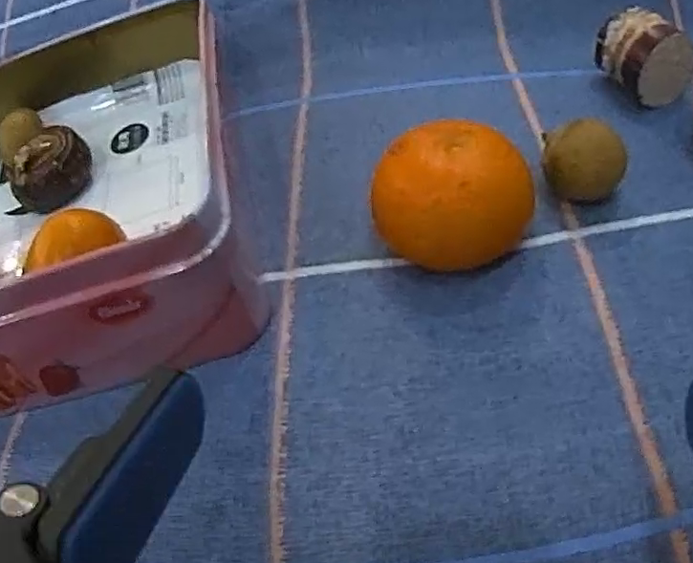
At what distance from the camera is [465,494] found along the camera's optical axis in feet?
0.423

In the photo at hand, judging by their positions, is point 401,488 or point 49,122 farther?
point 49,122

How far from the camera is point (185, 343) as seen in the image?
0.515 ft

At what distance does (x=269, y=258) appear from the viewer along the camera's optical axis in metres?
0.187

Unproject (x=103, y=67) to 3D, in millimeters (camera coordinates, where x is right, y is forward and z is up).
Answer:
(-116, 242, 94)

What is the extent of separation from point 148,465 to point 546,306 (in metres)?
0.112

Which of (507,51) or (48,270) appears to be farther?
(507,51)

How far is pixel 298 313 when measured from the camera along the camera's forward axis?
172 millimetres

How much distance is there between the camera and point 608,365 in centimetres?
14.1

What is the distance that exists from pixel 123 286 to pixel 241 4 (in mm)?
179

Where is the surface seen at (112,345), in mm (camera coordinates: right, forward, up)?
(-64, 151, -19)

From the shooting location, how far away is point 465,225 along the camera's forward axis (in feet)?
0.497

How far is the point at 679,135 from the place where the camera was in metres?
0.190

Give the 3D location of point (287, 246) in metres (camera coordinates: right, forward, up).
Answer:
(-0.019, 0.189, 0.011)

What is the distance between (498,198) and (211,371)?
93 millimetres

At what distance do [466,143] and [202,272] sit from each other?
7.8cm

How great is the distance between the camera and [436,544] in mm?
123

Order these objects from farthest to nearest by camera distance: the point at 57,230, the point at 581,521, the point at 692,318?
the point at 57,230, the point at 692,318, the point at 581,521

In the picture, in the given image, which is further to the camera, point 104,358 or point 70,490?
point 104,358

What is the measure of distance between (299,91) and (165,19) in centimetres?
7.0

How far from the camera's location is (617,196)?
175 mm

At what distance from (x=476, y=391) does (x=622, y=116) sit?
5.12 inches

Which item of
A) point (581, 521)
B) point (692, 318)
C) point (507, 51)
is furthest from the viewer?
point (507, 51)
